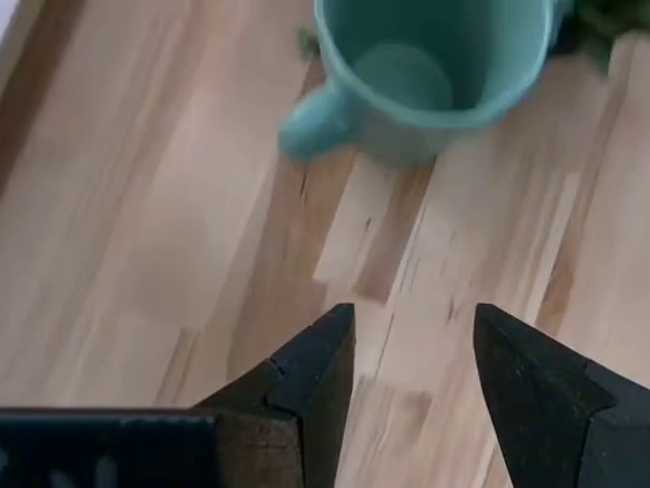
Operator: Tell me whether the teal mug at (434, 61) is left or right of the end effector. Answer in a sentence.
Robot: With the gripper as reference, the teal mug at (434, 61) sits to the right.
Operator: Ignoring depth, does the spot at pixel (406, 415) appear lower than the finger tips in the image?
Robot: Yes.
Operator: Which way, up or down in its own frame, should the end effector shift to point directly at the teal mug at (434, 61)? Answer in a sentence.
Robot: To aim directly at the teal mug at (434, 61), the end effector must shift, in its own frame, up.
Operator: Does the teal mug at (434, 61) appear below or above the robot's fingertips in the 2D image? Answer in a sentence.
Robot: The teal mug at (434, 61) appears above the robot's fingertips in the 2D image.
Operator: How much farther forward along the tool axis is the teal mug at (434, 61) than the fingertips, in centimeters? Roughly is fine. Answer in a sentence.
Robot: The remaining forward travel before the fingers are even with the teal mug at (434, 61) is 18 cm.
